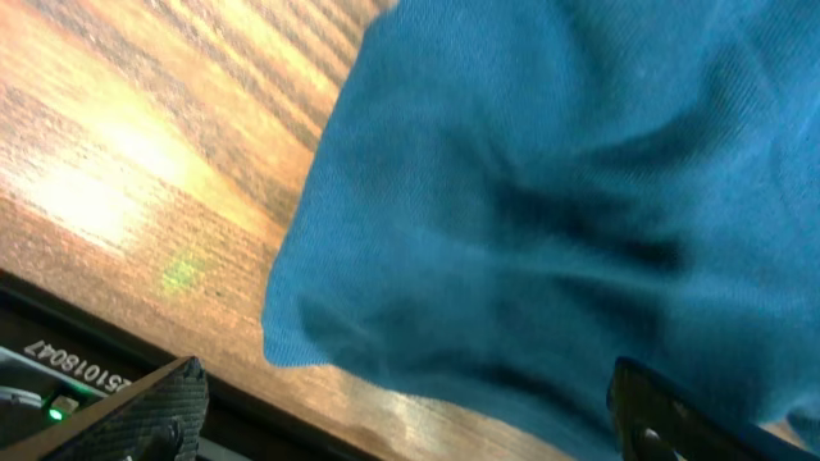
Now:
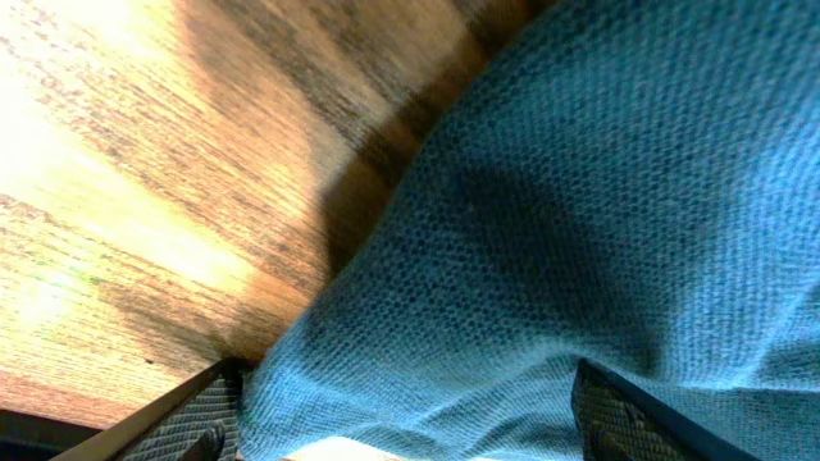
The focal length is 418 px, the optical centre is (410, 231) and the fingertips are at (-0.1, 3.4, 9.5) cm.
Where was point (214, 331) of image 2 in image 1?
[254, 268]
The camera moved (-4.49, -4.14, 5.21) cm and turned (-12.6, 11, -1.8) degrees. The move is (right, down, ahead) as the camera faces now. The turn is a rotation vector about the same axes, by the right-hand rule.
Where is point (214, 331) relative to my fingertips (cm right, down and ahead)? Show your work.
In image 1: (254, 268)
Lens distortion: small
Without the rotation = (254, 268) rotated by (12.6, -11, 1.8) degrees = (153, 168)
Parallax in y = 168 - 331 = -163 px
Pixels from centre = 168 - 231 = -63 px
Depth = (focal length * move down - pixels from centre * move ahead) / parallax = (418 * (-4.14) - (-63) * 5.21) / (-163) = (-1730.52 - (-328.23)) / (-163) = -1402.29 / (-163) = 8.6 cm
Right of the camera = (x - centre x) * depth / focal length = (214 - 410) * 8.6 / 418 = -4.0 cm
Down from the camera = (y - centre y) * depth / focal length = (331 - 231) * 8.6 / 418 = 2.1 cm
Offset = (right, down, depth) - fingertips = (-4.0, 2.1, 8.6) - (-0.1, 3.4, 9.5) = (-3.9, -1.3, -0.9) cm
Is that point where the fingertips would close? maybe
